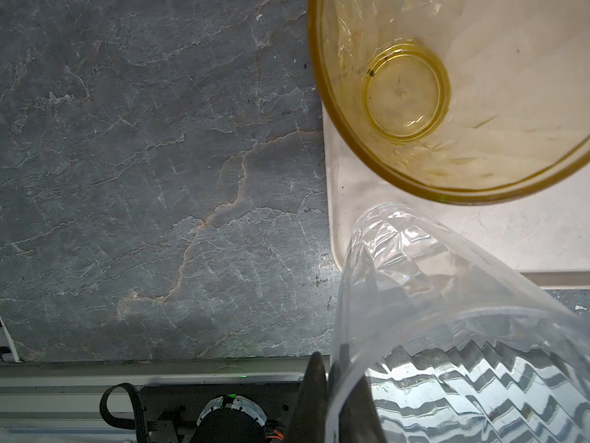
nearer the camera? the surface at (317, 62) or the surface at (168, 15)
the surface at (317, 62)
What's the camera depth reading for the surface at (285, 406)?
roughly 0.277 m
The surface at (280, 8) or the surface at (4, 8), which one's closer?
the surface at (280, 8)
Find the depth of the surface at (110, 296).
roughly 0.294 m
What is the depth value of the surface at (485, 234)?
roughly 0.196 m
